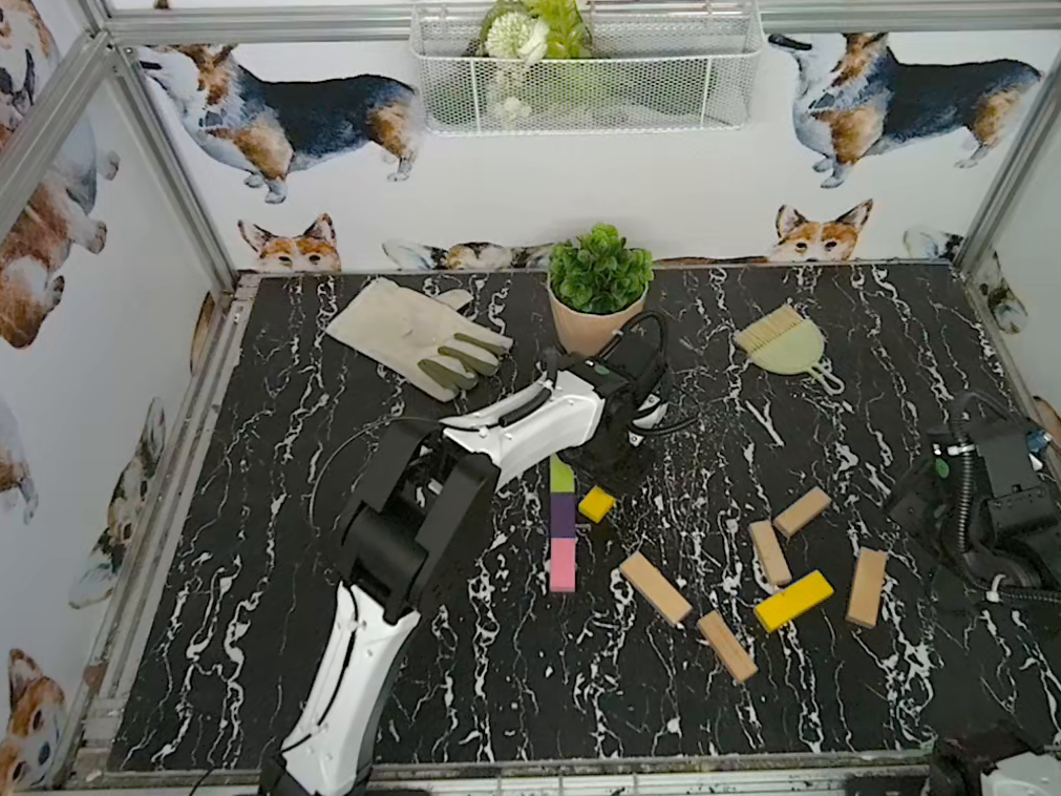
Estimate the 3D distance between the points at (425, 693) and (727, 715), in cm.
32.1
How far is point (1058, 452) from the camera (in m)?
1.07
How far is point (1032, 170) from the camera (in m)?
1.11
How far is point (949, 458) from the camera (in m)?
0.60
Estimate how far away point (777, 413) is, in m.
1.07
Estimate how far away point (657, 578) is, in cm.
91.0
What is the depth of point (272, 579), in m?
0.92
